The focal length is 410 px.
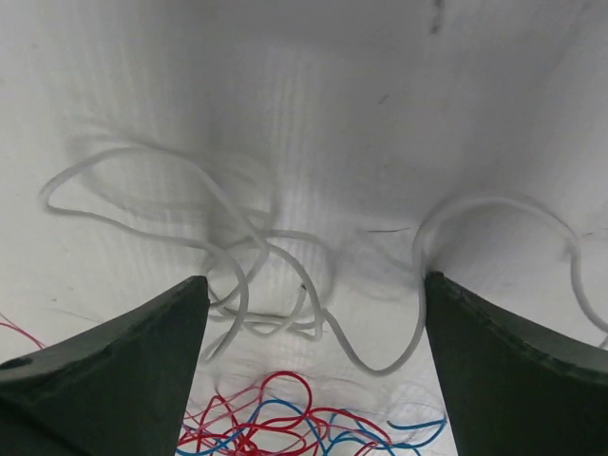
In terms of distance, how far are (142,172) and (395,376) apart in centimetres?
14.6

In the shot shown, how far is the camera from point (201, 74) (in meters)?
0.11

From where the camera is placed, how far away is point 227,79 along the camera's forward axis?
106mm

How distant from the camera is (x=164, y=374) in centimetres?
10.5

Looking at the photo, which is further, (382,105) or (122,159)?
(122,159)

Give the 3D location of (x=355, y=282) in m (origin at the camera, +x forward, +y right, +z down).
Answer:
(0.153, 0.019, 0.020)

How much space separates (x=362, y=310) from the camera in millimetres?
164

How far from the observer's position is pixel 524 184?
11.3 cm

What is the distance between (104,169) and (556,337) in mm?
135

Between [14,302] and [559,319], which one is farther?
[14,302]

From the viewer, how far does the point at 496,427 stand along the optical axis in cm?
8.6

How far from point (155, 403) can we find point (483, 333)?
0.08 m

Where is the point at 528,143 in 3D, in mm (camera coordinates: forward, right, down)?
(104, 58, -22)

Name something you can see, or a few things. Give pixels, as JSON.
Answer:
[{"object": "white wire", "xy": [489, 199]}]

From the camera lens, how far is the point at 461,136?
0.11 m

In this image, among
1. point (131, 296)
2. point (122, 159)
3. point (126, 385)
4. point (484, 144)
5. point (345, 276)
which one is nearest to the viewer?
point (126, 385)

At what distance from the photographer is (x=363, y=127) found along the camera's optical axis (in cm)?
10.9

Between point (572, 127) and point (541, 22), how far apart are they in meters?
0.03
